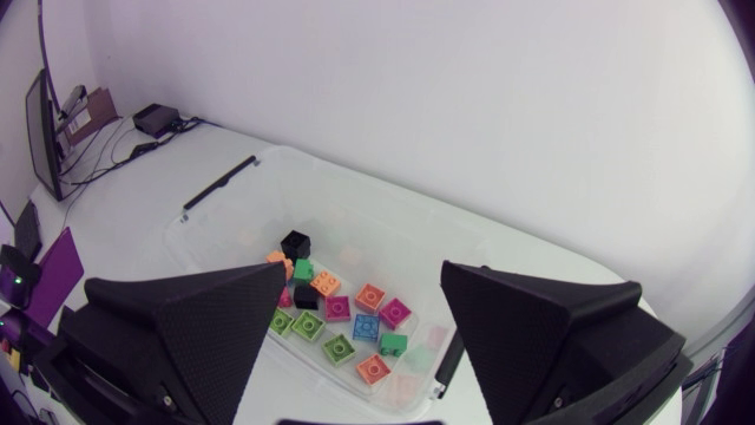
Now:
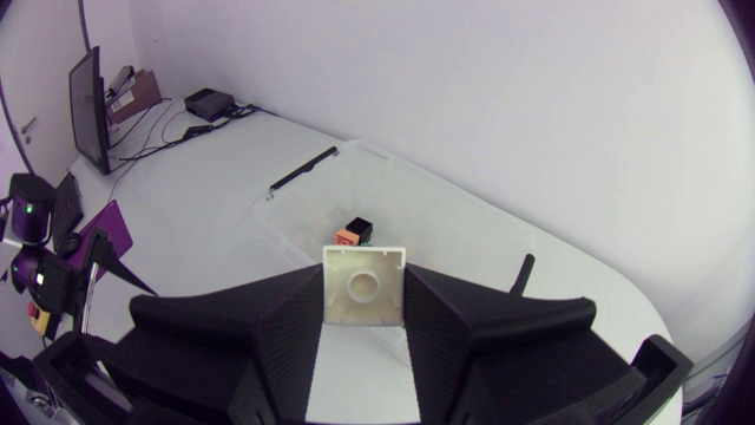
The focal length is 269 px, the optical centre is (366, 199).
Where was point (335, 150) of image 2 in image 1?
[254, 160]
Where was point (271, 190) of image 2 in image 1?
[184, 211]
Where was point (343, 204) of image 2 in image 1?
[277, 217]
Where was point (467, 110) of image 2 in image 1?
[412, 102]
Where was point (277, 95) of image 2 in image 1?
[219, 104]
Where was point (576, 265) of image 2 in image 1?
[548, 260]
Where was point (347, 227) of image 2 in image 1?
[282, 242]
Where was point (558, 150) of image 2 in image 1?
[518, 137]
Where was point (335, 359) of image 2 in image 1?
[282, 388]
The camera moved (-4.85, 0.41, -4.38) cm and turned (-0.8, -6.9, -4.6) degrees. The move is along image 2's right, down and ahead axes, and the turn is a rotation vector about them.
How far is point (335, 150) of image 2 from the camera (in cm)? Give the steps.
Match in image 1: (254, 160)
Lens distortion: too large to triangulate
Estimated depth ≈ 35.0 cm
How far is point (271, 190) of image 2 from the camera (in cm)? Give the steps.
Match in image 1: (184, 211)
Lens distortion: too large to triangulate
Estimated depth ≈ 29.7 cm
